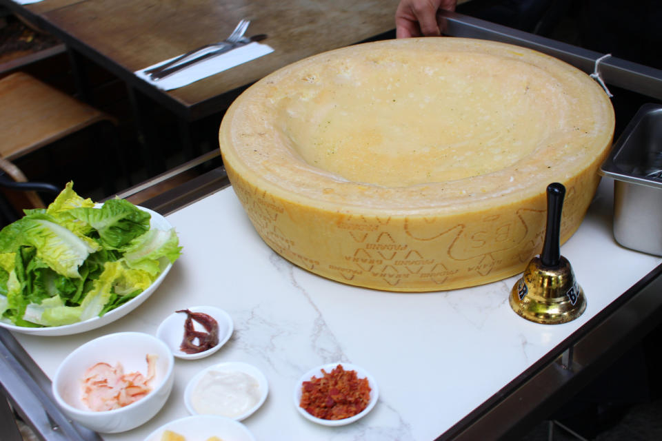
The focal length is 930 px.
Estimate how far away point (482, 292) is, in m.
0.975
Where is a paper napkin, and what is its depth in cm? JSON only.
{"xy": [207, 66], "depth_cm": 130.3}
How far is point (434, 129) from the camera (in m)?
1.115
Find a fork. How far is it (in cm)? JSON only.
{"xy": [223, 43], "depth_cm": 136.8}
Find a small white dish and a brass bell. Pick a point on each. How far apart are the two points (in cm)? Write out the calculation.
Small white dish: at (130, 362), depth ≈ 90.5 cm
Brass bell: at (549, 275), depth ≈ 92.0 cm
Difference in the image plane ≈ 41.8 cm
Depth difference = 92.0 - 90.5 = 1.5 cm
Straight-line distance = sqrt(difference in the image plane^2 + depth difference^2) = sqrt(41.8^2 + 1.5^2) = 41.8 cm
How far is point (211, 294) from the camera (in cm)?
99.7
